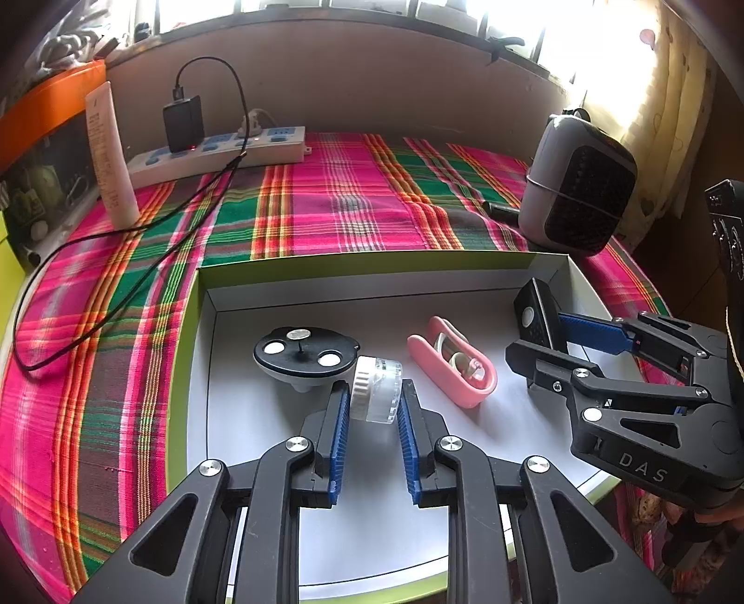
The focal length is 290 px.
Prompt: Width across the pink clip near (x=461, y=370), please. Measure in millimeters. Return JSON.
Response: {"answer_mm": 25}

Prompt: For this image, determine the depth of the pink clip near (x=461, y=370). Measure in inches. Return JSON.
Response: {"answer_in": 5.2}

